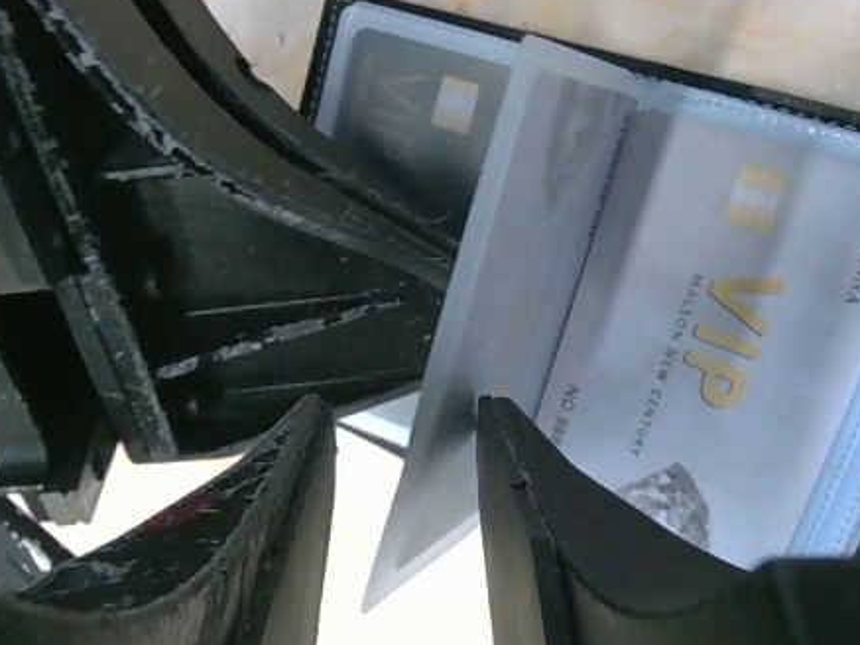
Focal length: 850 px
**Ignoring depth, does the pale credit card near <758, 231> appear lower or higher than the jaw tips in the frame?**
Higher.

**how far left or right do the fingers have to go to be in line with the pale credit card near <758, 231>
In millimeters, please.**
Right: 66 mm.

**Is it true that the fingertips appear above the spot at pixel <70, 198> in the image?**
No.

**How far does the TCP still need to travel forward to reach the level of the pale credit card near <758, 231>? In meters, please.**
0.033 m.

